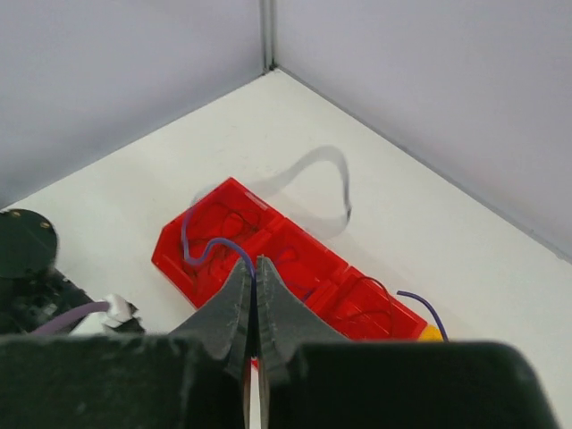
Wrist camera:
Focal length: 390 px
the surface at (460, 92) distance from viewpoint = 64 centimetres
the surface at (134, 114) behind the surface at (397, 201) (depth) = 11 centimetres
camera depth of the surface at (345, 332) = 55 centimetres
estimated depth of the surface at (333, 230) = 67 centimetres
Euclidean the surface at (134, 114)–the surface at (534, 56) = 72 centimetres
